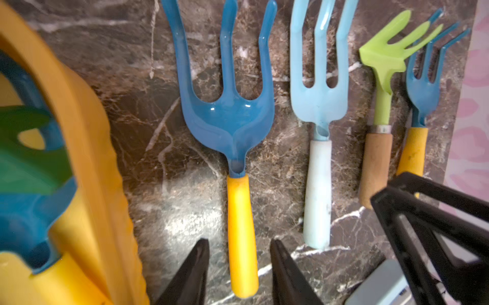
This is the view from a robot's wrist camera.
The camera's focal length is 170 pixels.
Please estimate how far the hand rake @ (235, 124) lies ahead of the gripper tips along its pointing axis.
62 mm
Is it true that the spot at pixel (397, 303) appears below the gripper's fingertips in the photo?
yes
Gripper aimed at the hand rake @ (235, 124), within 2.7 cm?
no
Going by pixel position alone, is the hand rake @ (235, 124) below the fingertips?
no
